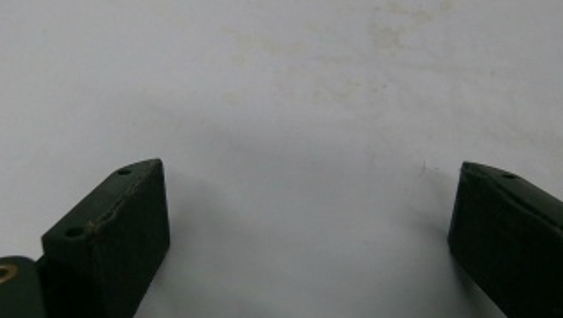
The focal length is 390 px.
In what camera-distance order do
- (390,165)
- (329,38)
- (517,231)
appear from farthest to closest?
1. (329,38)
2. (390,165)
3. (517,231)

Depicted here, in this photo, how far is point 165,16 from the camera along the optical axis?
15.1 cm

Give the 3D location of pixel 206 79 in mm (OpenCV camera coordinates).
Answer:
(-27, -28, 138)

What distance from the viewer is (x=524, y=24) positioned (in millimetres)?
154

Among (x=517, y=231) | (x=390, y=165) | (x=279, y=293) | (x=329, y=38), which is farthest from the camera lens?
(x=329, y=38)

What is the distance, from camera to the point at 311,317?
10.1cm

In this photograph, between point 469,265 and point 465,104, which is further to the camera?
point 465,104

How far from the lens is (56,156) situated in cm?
12.2

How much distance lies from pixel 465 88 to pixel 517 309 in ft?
0.280

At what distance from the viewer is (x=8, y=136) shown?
0.125m

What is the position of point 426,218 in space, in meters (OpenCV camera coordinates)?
(0.044, 0.018, 0.117)

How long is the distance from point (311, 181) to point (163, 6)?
9.3 centimetres

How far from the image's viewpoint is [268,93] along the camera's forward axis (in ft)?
0.444

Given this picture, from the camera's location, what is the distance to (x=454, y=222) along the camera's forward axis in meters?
0.110

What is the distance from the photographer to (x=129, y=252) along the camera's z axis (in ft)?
0.250

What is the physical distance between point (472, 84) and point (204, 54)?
3.83 inches

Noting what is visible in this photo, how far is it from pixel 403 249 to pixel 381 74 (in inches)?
2.49

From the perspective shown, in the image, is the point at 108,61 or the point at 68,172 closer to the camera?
the point at 68,172

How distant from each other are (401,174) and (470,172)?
26 mm

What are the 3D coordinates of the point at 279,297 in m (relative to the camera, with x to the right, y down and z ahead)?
(0.000, 0.037, 0.103)

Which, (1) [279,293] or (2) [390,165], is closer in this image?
(1) [279,293]

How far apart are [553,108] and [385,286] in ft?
0.293

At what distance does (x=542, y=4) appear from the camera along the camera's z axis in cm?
15.9
